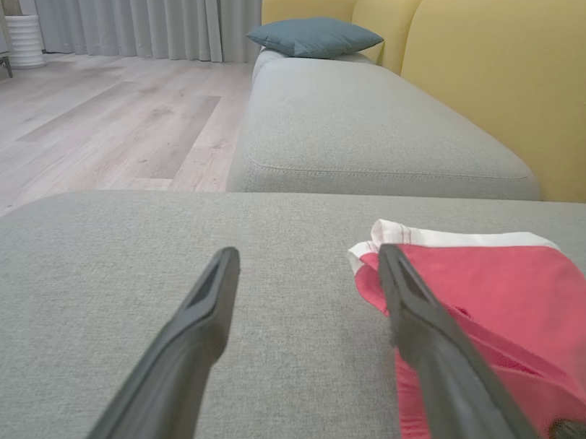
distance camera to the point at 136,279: 27 cm.
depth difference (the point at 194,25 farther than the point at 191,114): 138 cm.
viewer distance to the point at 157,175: 127 cm.
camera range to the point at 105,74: 270 cm.
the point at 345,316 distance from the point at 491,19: 96 cm.
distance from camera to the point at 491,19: 86 cm.
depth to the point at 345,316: 24 cm.
